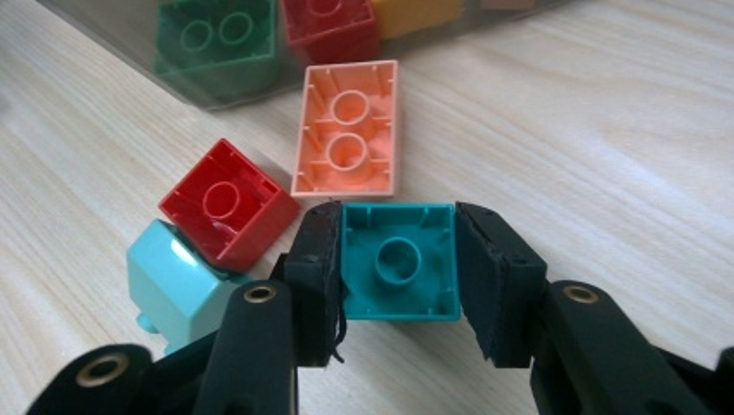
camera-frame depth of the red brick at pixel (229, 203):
126 mm
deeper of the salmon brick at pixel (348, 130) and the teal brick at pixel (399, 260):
the salmon brick
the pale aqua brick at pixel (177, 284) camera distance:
106 mm
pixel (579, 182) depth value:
126 mm
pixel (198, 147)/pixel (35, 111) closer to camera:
pixel (198, 147)
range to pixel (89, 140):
170 mm
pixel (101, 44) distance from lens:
116 mm
